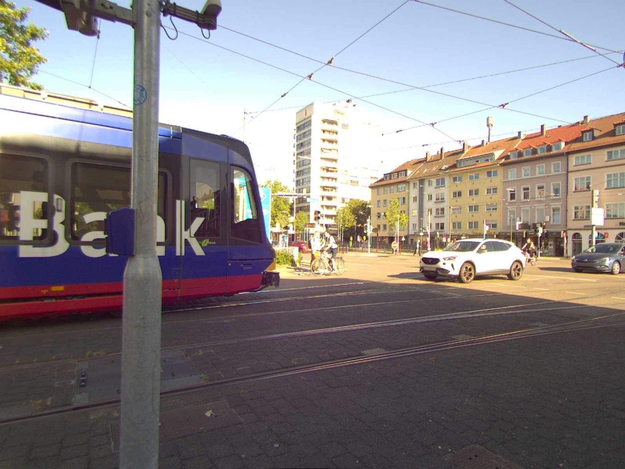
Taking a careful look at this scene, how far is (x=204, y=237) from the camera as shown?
7.02m

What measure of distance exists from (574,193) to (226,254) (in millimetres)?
60744

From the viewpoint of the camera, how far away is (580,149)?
53.5 metres

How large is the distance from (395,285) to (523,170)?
195ft

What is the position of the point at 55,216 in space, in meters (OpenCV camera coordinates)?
(-3.80, -0.25, 5.66)

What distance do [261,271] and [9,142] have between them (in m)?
4.53

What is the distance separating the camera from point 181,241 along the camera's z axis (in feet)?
22.0

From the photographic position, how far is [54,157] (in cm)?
561

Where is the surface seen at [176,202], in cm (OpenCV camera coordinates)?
(-323, -74, 911)

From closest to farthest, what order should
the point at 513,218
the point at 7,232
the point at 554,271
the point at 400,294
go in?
the point at 7,232
the point at 400,294
the point at 554,271
the point at 513,218

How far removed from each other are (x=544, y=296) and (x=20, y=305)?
423 inches

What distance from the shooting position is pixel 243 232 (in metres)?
7.62

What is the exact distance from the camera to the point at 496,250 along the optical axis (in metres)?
14.1

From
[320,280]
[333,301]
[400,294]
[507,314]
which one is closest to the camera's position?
[507,314]

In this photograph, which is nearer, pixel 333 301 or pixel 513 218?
pixel 333 301

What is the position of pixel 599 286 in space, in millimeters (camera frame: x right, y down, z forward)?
(8857, 1536, 11932)

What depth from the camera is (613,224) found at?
49921 mm

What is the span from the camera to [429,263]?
13.9 metres

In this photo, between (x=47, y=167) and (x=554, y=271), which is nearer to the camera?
(x=47, y=167)

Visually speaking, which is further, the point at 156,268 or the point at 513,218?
the point at 513,218

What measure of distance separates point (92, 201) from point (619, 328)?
863cm

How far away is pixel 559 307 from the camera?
8171 mm

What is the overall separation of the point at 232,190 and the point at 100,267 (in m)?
2.66
